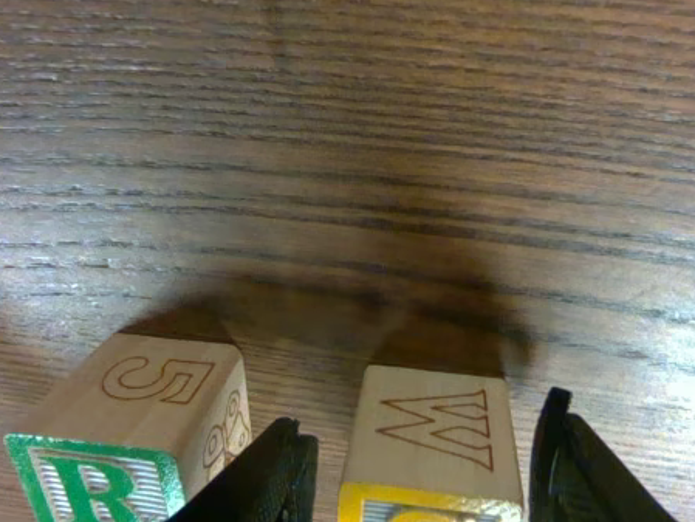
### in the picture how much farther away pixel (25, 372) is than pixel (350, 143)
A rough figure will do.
Approx. 4 cm.

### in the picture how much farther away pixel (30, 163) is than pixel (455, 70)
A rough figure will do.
Approx. 2 cm.

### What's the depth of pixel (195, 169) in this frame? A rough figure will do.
Approx. 9 cm.

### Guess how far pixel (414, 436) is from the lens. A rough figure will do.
Approx. 9 cm.

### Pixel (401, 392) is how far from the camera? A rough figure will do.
Approx. 10 cm.

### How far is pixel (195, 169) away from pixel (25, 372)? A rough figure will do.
Approx. 7 cm.

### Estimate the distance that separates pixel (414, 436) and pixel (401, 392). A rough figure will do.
Approx. 1 cm.

